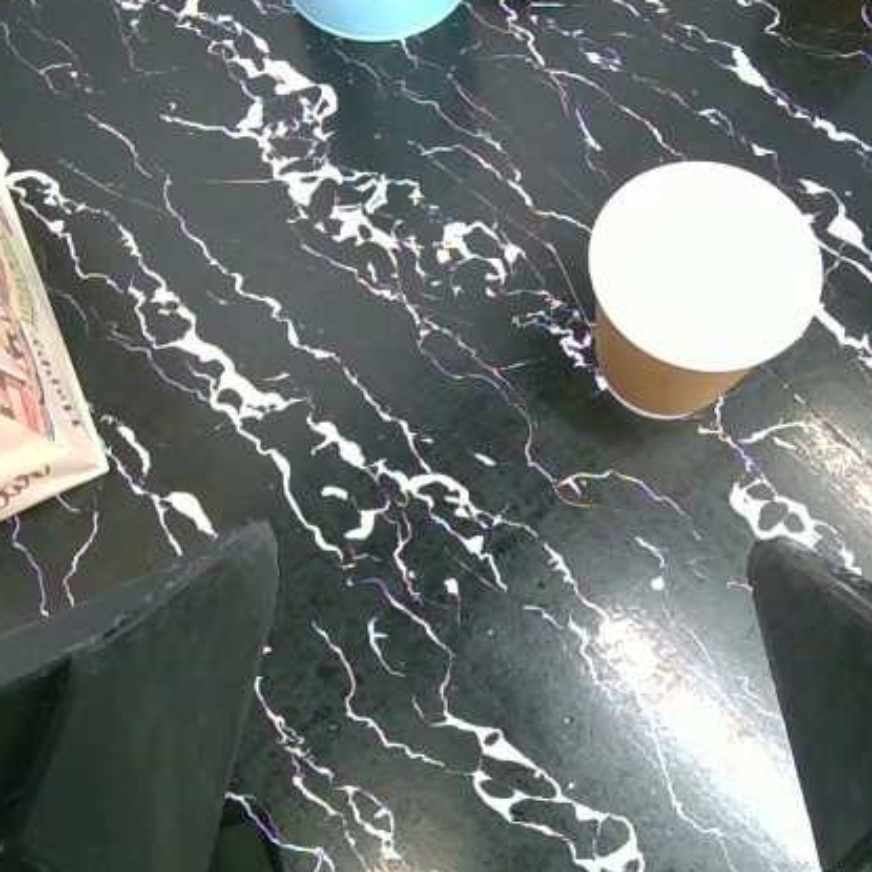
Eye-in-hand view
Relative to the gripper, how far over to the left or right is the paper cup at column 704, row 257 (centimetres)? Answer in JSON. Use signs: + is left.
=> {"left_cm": -6.7}
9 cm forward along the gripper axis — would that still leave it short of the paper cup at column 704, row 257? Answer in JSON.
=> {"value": true}
